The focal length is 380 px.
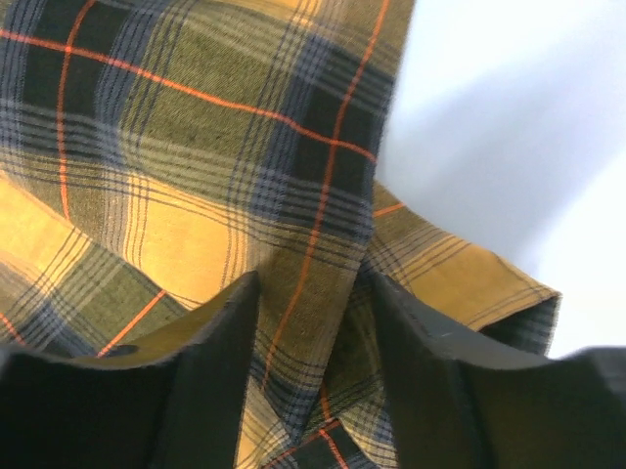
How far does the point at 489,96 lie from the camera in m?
0.175

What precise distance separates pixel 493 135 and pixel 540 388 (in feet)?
0.522

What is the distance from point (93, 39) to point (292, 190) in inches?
4.35

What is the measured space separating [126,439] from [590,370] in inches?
2.30

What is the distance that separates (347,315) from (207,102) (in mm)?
100

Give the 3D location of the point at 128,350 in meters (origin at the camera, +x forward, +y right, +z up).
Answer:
(0.075, -0.038, -0.024)

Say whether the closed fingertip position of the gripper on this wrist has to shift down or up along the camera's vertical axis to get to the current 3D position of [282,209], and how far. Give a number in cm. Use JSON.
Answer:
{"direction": "up", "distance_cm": 2.5}

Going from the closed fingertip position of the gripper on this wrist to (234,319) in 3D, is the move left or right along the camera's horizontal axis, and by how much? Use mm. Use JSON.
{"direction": "left", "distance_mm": 21}

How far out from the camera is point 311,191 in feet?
0.489

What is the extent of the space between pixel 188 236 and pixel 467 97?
13.9cm

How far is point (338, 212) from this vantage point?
0.492 ft

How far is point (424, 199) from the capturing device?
17.9cm

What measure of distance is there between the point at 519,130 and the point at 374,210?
3.18 inches

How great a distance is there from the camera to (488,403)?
0.164 feet

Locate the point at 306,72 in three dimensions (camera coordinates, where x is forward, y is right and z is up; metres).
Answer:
(0.160, -0.004, 0.066)

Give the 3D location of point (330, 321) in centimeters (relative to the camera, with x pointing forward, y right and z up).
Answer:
(14.6, 0.5, -3.5)

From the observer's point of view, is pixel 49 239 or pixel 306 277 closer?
pixel 306 277

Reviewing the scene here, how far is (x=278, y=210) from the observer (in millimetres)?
147

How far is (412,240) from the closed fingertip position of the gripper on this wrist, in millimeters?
43

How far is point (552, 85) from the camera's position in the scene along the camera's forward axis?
174mm

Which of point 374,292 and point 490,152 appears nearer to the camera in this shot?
point 374,292

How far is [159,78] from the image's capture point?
0.153 meters

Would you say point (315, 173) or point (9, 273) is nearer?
point (315, 173)

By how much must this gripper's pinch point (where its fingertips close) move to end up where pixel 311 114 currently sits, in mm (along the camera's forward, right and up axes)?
(8, -1, 64)

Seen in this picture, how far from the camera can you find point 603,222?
0.592 feet
